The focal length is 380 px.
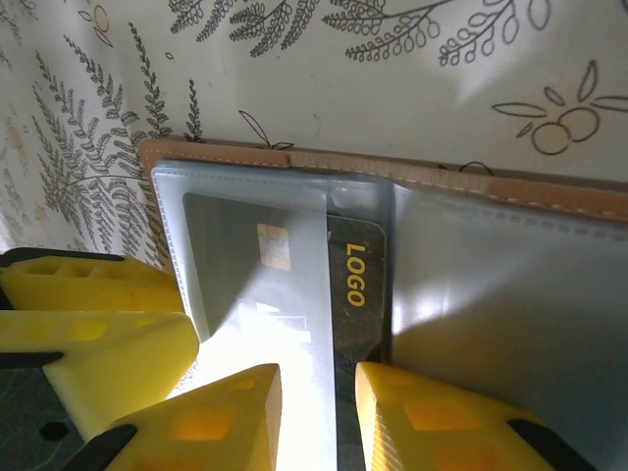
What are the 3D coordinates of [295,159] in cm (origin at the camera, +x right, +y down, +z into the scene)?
(-0.5, -1.7, 8.7)

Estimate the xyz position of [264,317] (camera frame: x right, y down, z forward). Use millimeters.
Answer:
(-15, 23, 106)

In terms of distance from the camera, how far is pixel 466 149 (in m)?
0.066

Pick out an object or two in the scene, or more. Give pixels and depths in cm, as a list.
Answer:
- dark credit card [355, 275]: 8.3 cm

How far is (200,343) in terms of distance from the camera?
136 millimetres

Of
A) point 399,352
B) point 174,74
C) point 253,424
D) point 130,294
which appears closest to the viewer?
point 253,424

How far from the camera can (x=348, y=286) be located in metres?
0.085

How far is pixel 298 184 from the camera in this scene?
83 mm

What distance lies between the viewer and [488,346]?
2.75 inches

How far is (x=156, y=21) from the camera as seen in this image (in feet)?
0.334

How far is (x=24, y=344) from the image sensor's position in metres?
0.093

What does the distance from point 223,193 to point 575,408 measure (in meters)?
0.086

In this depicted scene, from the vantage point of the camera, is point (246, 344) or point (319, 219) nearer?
point (319, 219)

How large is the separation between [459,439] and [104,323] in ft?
0.312

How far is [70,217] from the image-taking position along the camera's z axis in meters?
0.195

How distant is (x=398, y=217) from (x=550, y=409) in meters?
0.043

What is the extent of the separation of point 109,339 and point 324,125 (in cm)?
7.9

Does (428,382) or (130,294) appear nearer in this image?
(428,382)
